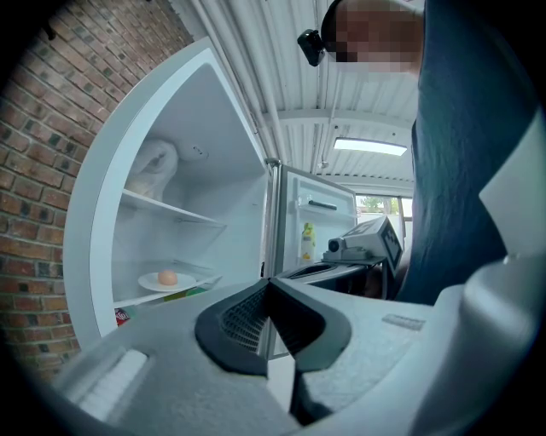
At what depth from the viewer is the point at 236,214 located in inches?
19.56

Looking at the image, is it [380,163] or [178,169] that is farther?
[380,163]

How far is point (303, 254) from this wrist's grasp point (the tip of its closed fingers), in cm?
33.0

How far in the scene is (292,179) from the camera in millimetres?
505

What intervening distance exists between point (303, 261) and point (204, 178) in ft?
1.734

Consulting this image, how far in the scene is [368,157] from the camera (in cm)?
214.0

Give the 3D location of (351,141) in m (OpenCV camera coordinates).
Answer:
(1.056, -1.003, 1.407)

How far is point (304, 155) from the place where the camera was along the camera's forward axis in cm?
244.9

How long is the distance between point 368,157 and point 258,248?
9.640 feet

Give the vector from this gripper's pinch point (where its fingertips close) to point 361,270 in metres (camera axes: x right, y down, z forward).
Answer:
(0.087, 0.004, 0.006)

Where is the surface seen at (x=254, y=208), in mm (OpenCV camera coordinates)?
(-68, -34, 489)

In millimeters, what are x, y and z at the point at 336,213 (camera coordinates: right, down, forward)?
(295, -17, 555)

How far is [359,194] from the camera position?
290.6 centimetres

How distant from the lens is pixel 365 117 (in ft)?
4.036

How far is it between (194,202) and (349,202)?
77.9 cm

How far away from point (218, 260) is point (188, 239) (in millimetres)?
179

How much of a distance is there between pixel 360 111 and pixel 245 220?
6.919 feet

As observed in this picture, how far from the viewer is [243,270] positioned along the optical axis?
0.450 metres

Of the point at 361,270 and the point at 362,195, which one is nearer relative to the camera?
the point at 361,270

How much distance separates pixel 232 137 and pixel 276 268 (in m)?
0.433

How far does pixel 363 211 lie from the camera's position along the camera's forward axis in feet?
9.252

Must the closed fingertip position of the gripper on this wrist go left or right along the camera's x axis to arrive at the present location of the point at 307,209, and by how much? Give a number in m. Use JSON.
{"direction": "right", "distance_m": 0.127}

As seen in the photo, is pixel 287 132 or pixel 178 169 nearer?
pixel 178 169

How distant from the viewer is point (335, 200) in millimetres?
589

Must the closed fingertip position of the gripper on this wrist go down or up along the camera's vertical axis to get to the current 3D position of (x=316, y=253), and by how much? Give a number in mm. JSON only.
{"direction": "down", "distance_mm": 92}

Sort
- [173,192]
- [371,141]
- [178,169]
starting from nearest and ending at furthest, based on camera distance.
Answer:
[178,169] < [173,192] < [371,141]

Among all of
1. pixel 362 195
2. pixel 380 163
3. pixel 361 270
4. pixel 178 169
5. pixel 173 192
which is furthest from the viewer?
pixel 362 195
